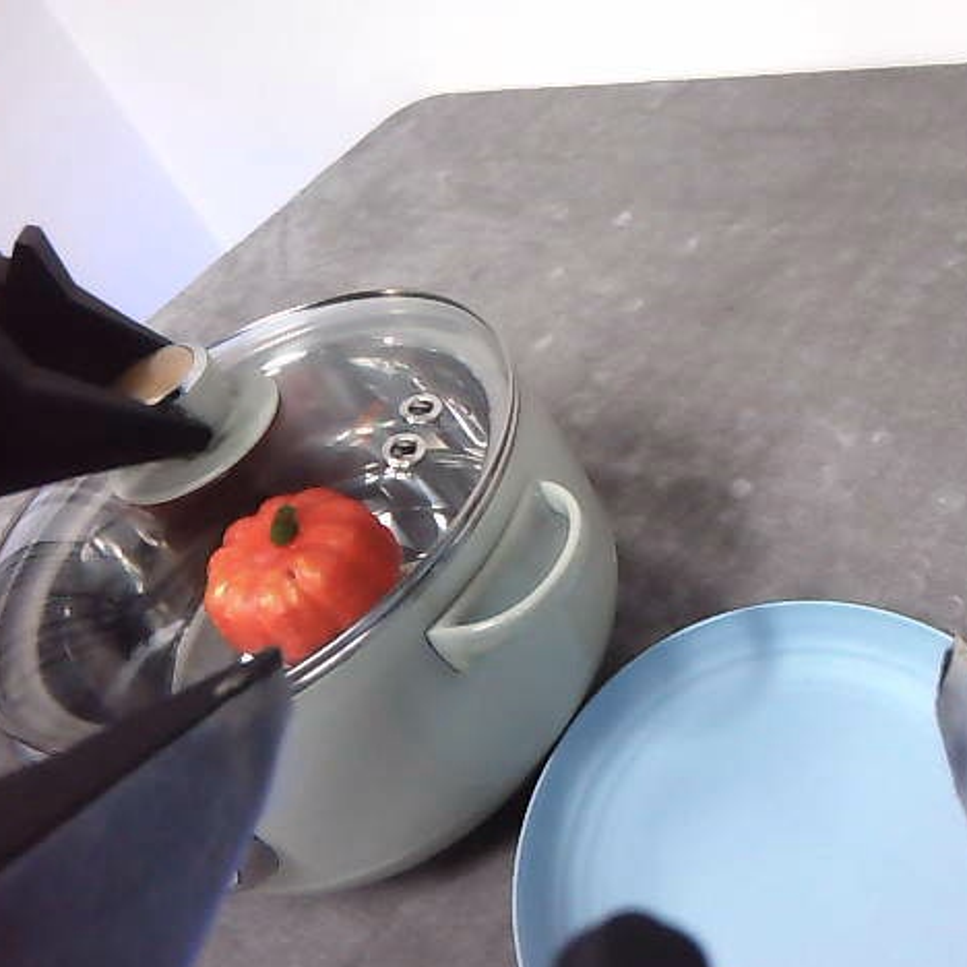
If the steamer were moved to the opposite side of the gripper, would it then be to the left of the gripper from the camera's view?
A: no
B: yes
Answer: A: no
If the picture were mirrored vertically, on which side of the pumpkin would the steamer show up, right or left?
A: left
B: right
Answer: B: right
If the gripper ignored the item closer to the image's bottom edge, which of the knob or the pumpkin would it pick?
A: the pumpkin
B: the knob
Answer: B: the knob
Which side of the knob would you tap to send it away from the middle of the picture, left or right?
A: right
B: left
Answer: A: right
